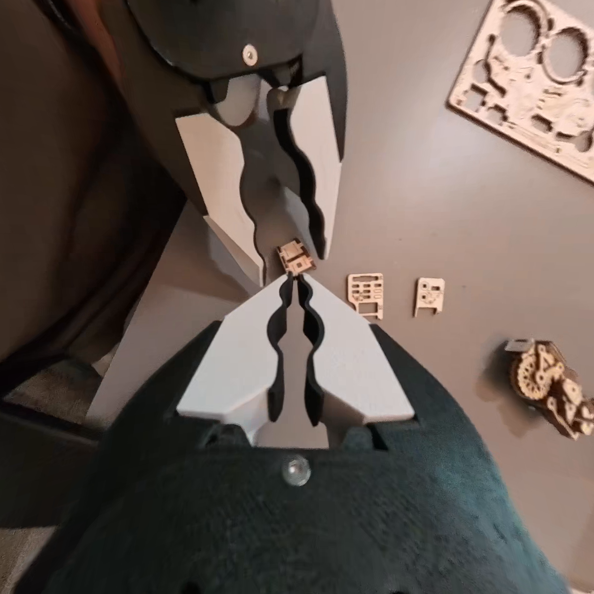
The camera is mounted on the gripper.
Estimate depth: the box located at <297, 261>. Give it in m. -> 0.181 m.
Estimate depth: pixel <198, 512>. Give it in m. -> 0.044 m.
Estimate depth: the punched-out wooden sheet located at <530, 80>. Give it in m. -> 0.188 m.
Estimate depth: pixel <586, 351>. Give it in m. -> 0.220 m.
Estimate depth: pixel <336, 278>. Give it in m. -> 0.199 m.
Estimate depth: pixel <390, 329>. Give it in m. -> 0.207 m.
